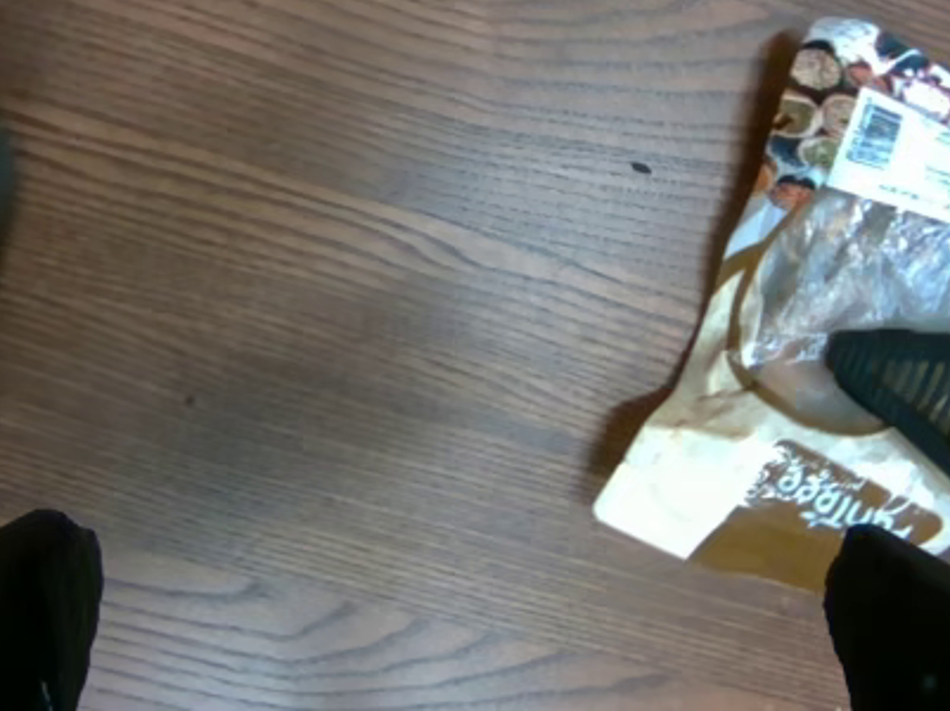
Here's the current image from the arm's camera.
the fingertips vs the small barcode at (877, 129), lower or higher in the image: lower
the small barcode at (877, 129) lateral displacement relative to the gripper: 15.8 centimetres right
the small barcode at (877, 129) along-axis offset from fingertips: 21.5 centimetres
